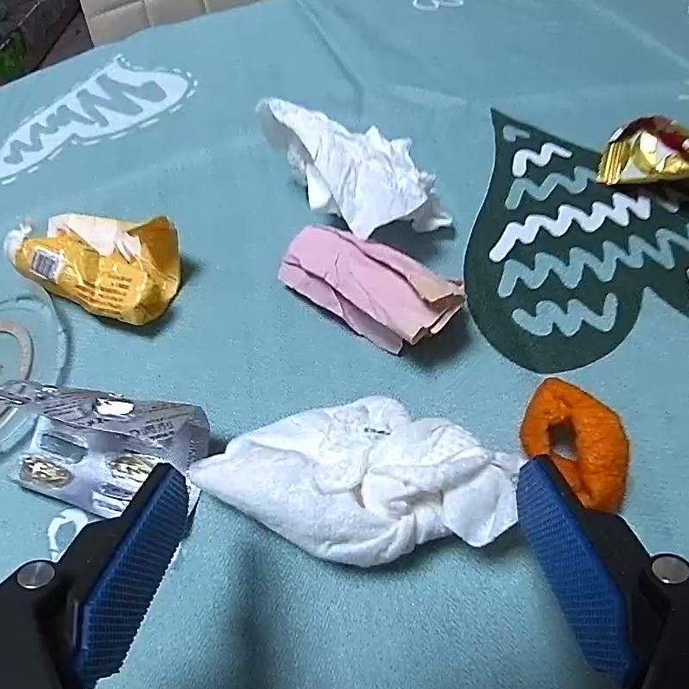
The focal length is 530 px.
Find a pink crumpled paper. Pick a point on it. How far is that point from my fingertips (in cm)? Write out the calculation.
Where the fingertips would meet: at (351, 464), depth ≈ 13.1 cm
Pink crumpled paper: at (370, 292), depth ≈ 16.6 cm
Forward = object depth - fingertip depth = 16.6 - 13.1 = 3.5 cm
Right of the fingertips ≈ 0.6 cm
Down from the fingertips ≈ -4.5 cm
Distance = √(forward² + right² + down²) = √(3.5² + 0.6² + (-4.5)²) = 5.7 cm
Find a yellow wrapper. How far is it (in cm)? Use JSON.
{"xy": [101, 265], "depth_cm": 19.2}
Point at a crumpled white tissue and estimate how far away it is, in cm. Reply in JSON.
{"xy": [370, 487], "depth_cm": 12.3}
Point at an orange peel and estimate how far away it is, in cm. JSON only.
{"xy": [579, 439], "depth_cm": 12.4}
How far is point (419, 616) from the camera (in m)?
0.124
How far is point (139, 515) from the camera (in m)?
0.091
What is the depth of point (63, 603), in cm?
6.7
